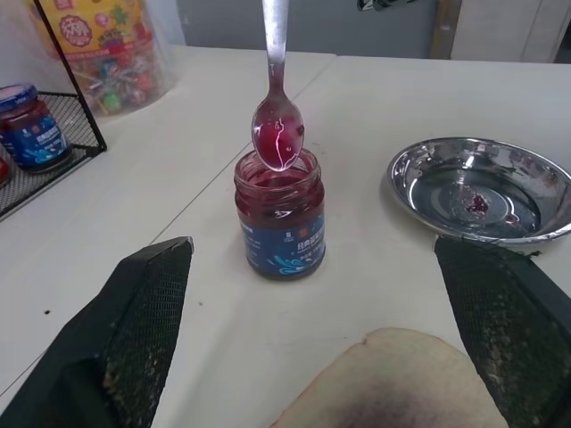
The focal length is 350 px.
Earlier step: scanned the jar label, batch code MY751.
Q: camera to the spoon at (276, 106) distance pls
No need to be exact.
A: Around 18 cm
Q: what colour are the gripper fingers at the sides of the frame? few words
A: Black
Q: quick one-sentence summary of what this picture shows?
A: A wrist-camera view of a white table with a spoon over a jar of red jam, a shiny metal bowl, a flat beige item in front, and a black rack and a tub of sweets at the back left.
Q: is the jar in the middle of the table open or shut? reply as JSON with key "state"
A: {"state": "open"}
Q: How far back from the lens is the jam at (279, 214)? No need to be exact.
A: Around 20 cm
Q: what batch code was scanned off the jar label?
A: The scanned batch code was MY751.
